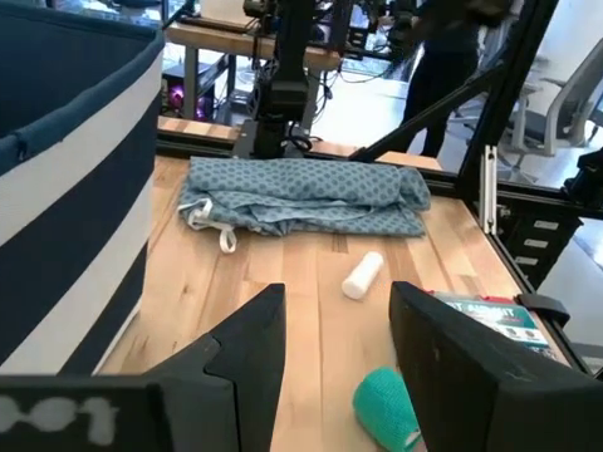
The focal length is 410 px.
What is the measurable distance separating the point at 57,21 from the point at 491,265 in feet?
1.865

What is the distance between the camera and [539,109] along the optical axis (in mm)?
2879

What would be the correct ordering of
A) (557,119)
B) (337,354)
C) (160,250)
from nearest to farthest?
(337,354) < (160,250) < (557,119)

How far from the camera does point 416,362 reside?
87mm

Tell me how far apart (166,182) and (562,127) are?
9.256 feet

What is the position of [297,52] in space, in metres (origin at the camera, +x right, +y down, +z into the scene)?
(-0.006, -0.257, 0.603)

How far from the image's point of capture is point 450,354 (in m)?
0.072

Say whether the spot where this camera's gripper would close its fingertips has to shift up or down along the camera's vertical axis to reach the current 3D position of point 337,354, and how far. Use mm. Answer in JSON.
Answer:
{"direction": "down", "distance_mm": 107}

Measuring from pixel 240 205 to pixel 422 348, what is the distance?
0.473 m

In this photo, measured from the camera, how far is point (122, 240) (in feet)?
0.911

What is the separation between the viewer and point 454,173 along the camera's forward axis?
782 mm

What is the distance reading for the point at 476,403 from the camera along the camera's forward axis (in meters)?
0.064

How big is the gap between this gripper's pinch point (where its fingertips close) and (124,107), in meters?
0.172

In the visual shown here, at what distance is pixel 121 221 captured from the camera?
0.865 feet

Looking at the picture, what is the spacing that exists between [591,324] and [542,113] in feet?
5.302

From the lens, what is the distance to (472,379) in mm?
65

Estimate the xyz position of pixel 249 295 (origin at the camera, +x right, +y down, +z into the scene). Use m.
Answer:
(-0.058, 0.078, 0.454)

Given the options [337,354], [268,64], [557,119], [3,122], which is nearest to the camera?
[3,122]

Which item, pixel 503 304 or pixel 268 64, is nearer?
pixel 503 304

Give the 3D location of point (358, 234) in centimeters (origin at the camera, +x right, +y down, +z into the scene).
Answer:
(8.4, 1.2, 59.8)

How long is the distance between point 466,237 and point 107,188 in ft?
1.815

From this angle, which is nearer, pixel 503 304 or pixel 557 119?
pixel 503 304

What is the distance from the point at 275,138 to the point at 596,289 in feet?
7.320

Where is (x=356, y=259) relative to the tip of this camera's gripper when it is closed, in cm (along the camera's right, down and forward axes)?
(6.2, 2.4, 43.5)

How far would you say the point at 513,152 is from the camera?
267.4cm

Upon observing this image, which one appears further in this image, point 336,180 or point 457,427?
point 336,180

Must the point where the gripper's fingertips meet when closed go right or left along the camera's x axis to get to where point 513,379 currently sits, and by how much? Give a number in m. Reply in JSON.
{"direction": "right", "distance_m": 0.019}
